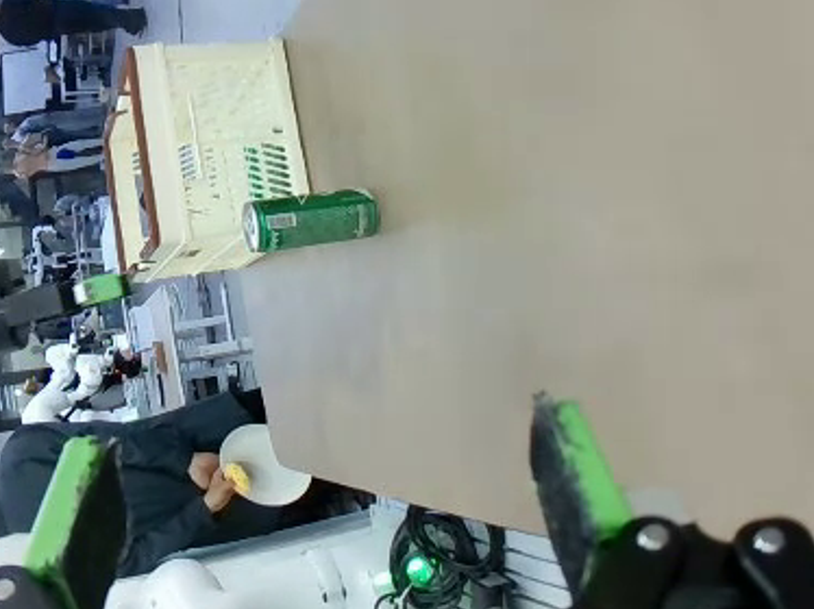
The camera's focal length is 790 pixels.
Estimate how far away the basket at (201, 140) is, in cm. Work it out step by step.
True span ≈ 25.5 cm
Edge pixels: (189, 46), (220, 267)
Span in the image = √((220 - 189)² + (267 - 46)²) = 223 px
Depth = focal length · true span / span in the image = 790 · 25.5 / 223 = 90.3 cm
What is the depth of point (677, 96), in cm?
36.7
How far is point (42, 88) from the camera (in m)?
4.536
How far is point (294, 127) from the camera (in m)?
0.887
